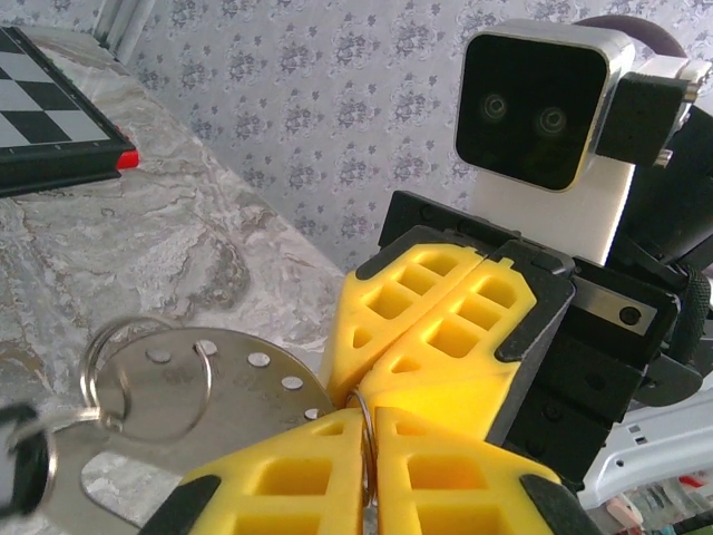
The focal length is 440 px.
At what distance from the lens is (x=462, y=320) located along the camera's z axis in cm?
10.9

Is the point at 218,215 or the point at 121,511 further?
the point at 218,215

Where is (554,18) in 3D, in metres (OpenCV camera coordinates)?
(0.239, -0.310, 0.537)

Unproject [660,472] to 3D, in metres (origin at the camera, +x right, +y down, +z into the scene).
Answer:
(0.249, 0.170, 0.361)

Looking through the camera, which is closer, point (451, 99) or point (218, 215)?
point (218, 215)

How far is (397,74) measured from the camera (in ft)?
2.001

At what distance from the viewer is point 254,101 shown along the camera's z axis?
67.9cm

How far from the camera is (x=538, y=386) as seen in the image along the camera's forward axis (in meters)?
0.148

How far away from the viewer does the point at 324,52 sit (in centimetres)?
62.5

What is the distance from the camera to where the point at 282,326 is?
49.2 cm

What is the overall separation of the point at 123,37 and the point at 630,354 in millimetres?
812

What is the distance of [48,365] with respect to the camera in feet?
1.002

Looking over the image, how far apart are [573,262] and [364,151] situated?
22.00 inches

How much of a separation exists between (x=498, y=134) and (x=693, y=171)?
0.307ft

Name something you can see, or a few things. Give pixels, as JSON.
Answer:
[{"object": "thin silver wire keyring", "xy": [370, 445]}]

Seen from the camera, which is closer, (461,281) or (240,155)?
(461,281)

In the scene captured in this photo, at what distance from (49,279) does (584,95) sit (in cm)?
39.0

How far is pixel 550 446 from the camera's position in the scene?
145mm
